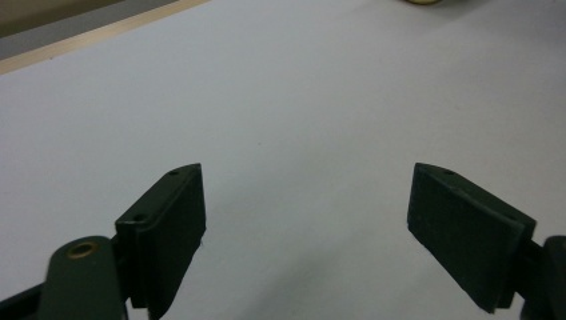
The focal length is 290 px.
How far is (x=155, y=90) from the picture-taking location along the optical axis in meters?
0.252

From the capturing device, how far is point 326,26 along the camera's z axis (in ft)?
0.986

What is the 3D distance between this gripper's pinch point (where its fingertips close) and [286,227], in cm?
5.5

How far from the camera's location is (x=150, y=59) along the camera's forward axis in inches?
11.32

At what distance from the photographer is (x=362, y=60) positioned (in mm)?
255

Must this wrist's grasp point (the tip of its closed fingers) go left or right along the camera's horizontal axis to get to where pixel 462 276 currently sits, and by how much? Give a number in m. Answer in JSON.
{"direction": "right", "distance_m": 0.038}

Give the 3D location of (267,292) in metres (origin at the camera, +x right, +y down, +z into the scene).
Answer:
(-0.007, 0.063, 0.138)

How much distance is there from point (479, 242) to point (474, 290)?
0.013m

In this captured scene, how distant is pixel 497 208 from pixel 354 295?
86 mm

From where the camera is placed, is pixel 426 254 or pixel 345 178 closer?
pixel 426 254

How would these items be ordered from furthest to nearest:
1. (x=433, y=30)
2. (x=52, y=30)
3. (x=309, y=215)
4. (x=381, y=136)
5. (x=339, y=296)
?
1. (x=52, y=30)
2. (x=433, y=30)
3. (x=381, y=136)
4. (x=309, y=215)
5. (x=339, y=296)

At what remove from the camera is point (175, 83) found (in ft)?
0.842

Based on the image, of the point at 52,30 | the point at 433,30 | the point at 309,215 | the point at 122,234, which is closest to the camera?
the point at 122,234

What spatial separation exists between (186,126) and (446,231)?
0.188 metres

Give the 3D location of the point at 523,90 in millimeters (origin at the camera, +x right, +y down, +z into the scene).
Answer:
(180, -53, 214)

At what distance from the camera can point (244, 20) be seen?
1.066ft

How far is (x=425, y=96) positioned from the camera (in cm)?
21.9

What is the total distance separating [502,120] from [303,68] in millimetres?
154

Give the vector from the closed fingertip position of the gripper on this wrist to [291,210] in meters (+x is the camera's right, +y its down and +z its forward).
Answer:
(-0.005, 0.021, 0.052)

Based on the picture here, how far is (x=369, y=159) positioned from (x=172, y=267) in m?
0.141

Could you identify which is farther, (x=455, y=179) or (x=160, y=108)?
(x=160, y=108)

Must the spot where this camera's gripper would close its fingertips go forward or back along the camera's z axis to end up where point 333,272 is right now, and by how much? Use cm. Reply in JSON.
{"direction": "forward", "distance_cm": 2.8}

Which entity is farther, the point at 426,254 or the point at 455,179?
the point at 426,254

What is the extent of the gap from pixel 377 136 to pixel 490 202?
129 millimetres

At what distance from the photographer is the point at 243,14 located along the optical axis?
1.099 ft

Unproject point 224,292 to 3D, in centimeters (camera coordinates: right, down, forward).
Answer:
(-2.8, 6.4, 13.9)

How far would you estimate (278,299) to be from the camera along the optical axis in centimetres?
13.5
